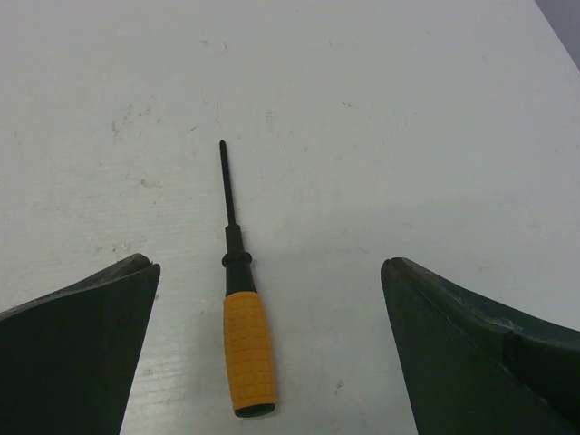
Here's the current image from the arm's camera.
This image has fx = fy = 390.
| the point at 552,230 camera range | 23.5cm |
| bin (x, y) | not in frame |
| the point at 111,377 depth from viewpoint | 11.0cm |
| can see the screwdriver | yes |
